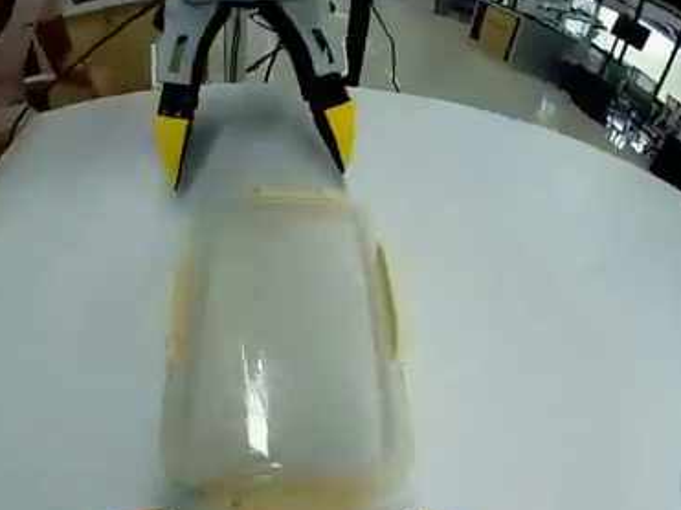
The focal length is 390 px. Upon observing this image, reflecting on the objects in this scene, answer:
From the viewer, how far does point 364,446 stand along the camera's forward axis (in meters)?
0.16

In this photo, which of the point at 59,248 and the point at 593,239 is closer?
the point at 59,248

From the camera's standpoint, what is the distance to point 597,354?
225 mm

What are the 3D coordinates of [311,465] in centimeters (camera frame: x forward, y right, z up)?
(14.8, -1.1, -8.9)

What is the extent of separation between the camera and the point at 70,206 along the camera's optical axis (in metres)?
0.23

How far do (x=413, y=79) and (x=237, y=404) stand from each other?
9.645ft

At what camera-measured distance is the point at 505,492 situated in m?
0.15

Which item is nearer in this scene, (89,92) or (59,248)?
(59,248)

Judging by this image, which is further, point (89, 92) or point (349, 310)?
point (89, 92)

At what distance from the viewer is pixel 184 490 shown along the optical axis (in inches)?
5.08

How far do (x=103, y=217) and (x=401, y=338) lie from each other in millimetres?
210

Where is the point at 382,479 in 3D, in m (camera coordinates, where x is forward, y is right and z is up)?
(0.149, 0.021, -0.097)

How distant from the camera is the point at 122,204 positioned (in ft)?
0.79

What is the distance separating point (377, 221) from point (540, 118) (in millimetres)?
3264

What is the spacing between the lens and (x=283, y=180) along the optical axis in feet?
0.92

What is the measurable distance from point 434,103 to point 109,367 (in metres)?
0.44

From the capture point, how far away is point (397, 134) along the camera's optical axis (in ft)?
1.19
